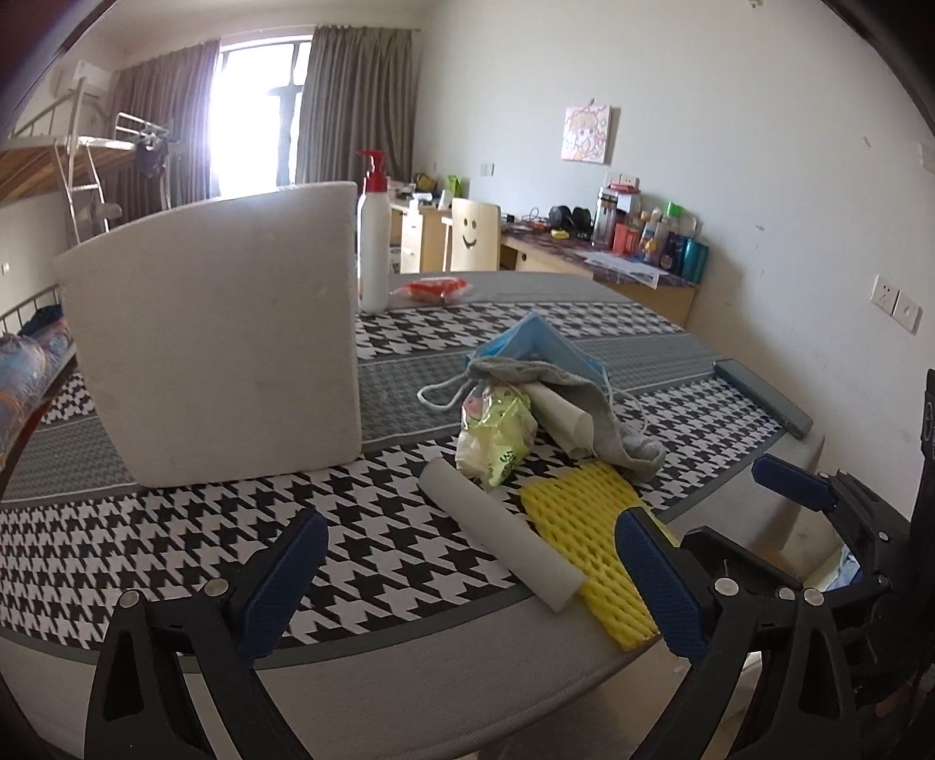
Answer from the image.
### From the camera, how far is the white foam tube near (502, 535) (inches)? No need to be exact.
7 in

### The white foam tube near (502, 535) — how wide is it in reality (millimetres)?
22 mm

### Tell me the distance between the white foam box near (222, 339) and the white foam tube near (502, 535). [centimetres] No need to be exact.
16 cm

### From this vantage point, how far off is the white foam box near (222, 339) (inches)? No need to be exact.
5 in

